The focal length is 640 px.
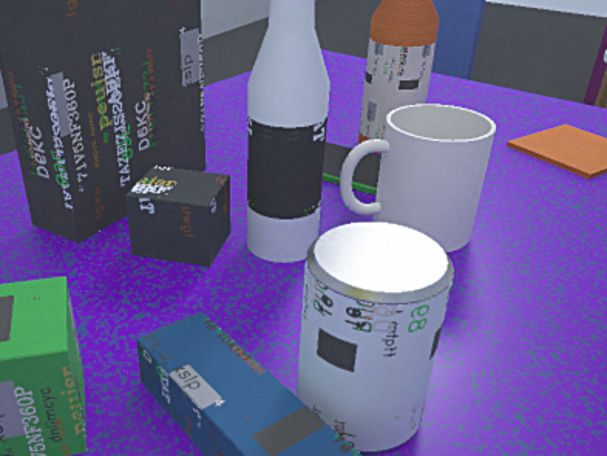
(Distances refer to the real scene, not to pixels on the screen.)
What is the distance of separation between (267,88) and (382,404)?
0.236m

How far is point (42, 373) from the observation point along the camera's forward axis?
0.997 ft

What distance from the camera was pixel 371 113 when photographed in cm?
71.3

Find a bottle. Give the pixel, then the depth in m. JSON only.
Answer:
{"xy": [288, 113], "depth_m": 0.462}

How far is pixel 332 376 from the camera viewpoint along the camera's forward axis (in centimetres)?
33.1

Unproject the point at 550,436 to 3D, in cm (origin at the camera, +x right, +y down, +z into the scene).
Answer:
(14.1, 12.0, 37.6)

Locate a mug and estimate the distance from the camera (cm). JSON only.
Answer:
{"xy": [427, 172], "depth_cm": 51.3}

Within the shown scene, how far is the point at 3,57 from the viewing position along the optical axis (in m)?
0.479

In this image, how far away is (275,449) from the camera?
306mm

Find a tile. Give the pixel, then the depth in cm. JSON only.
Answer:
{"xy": [578, 150], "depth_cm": 74.0}

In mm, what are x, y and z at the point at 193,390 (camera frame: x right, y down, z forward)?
(-59, 88, 337)

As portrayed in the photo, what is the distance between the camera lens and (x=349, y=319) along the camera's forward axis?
30.9 cm

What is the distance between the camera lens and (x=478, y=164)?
1.703 ft

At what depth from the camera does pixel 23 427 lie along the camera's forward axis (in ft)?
1.038
